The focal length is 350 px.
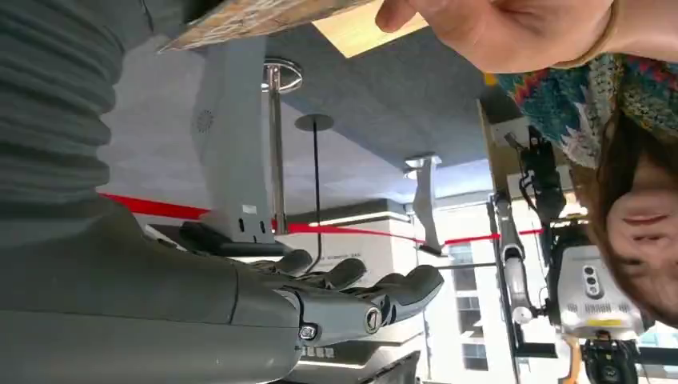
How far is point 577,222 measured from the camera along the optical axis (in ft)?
5.464

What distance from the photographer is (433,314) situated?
5.982 meters

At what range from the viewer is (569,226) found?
1.670m

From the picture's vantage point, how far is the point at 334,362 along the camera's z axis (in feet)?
19.062
